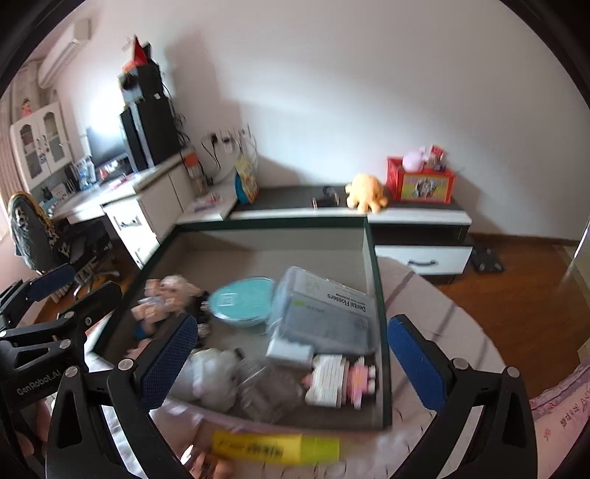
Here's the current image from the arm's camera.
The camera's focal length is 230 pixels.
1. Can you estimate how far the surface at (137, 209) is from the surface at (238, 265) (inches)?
32.7
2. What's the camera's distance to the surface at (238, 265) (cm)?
30.7
